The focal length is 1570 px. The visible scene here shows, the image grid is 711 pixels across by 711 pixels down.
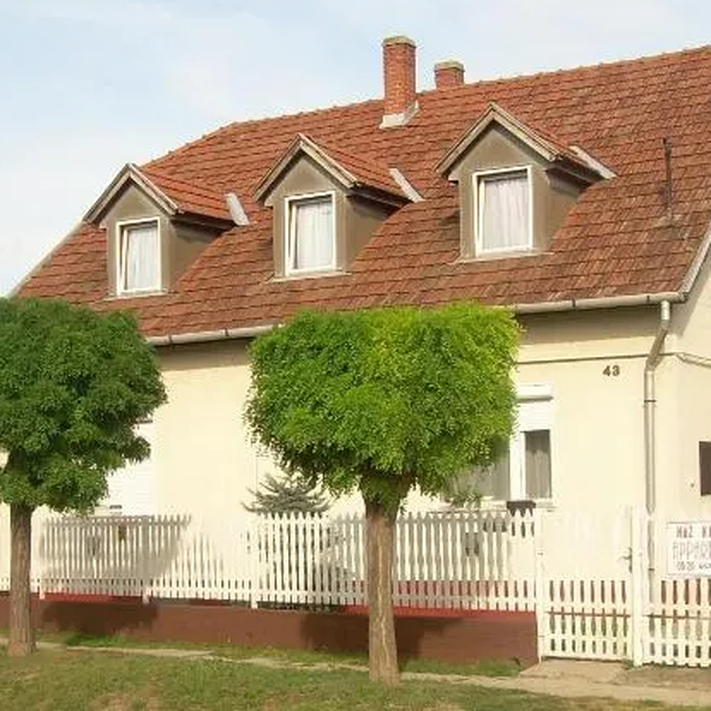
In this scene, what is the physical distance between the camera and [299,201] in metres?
21.7

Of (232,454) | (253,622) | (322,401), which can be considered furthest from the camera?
(232,454)

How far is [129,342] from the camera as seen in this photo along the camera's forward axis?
633 inches

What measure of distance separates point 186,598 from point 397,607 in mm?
3128

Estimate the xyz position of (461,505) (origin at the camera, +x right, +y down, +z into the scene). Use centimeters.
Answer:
(126, 179, 1869)

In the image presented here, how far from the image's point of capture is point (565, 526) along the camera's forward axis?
15.3m

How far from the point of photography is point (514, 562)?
51.1ft

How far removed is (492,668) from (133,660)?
361 cm

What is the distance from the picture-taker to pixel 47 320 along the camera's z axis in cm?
1563

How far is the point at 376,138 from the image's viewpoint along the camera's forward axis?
2417cm

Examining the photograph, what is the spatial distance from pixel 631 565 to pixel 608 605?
0.46 metres

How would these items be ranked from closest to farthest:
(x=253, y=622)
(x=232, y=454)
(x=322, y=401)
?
(x=322, y=401), (x=253, y=622), (x=232, y=454)

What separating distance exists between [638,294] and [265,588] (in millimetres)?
5320

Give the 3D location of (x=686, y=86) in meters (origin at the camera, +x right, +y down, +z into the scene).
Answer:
(4.51, -3.66, 21.64)

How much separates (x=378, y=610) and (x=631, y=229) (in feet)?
22.4

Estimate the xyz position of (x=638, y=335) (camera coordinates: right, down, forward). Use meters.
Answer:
(3.28, -0.23, 18.32)

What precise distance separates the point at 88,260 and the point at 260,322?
4989mm

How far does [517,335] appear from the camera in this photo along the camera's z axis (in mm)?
14050

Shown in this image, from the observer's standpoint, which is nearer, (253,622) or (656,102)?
(253,622)

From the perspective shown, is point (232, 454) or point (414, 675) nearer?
point (414, 675)

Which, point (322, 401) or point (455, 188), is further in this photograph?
point (455, 188)

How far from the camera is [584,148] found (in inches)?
831

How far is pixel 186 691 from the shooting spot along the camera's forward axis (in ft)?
45.7
